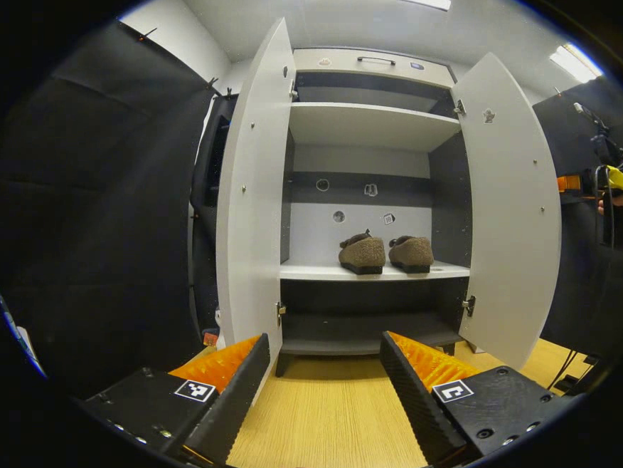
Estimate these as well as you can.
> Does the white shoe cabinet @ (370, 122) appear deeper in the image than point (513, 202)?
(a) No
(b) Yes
(b)
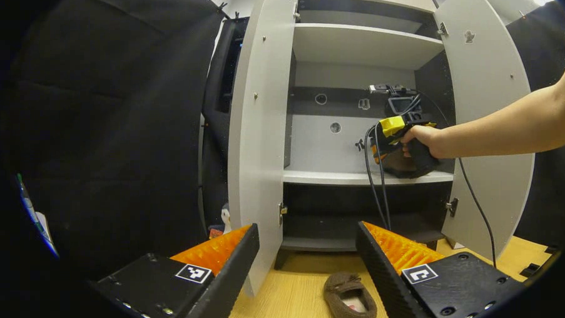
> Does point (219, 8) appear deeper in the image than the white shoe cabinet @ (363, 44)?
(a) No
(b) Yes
(b)
